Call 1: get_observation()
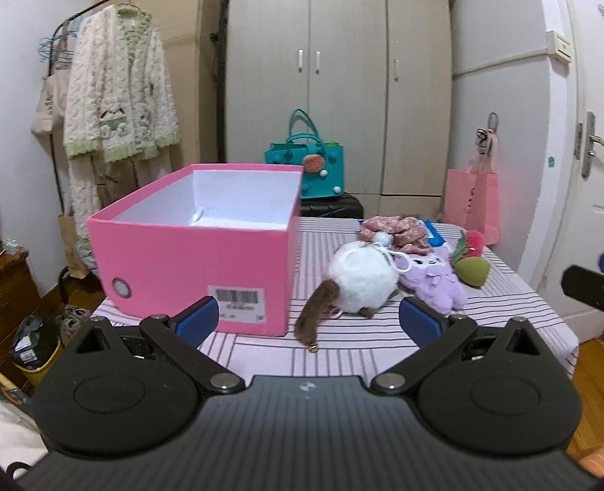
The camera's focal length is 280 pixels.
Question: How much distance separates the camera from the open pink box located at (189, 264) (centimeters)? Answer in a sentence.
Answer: The open pink box located at (189, 264) has a depth from the camera of 22.6 cm.

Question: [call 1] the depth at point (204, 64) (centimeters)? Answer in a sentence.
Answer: Measured from the camera, point (204, 64) is 116.4 cm away.

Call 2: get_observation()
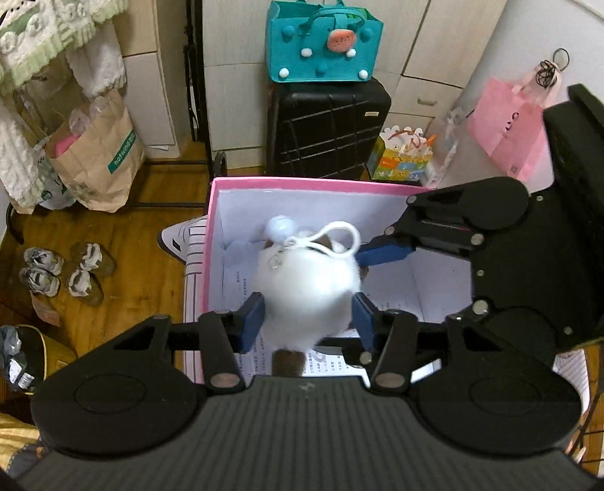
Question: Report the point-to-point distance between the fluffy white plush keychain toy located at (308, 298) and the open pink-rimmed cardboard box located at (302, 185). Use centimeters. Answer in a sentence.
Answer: Between the fluffy white plush keychain toy located at (308, 298) and the open pink-rimmed cardboard box located at (302, 185), the distance is 8.3 cm.

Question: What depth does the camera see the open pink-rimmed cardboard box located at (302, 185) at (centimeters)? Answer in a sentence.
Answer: Looking through the camera, the open pink-rimmed cardboard box located at (302, 185) is about 20.1 cm away.

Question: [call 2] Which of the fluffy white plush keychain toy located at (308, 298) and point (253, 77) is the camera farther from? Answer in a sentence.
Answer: Ranking the fluffy white plush keychain toy located at (308, 298) and point (253, 77) by depth, the farther comes out as point (253, 77).

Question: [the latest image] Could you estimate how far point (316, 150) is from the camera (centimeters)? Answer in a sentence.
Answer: The camera sees point (316, 150) at a depth of 86.9 cm.

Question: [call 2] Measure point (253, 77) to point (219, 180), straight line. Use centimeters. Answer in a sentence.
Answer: The real-world distance between point (253, 77) and point (219, 180) is approximately 80.5 cm.

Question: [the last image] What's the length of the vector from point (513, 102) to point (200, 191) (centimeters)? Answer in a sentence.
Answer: As the crow flies, point (513, 102) to point (200, 191) is 127.0 cm.

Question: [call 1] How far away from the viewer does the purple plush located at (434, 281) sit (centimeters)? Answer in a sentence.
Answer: The purple plush located at (434, 281) lies at roughly 30.0 cm from the camera.

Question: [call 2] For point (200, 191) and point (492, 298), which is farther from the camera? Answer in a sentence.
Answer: Comparing how far point (200, 191) and point (492, 298) are from the camera, the farther is point (200, 191).

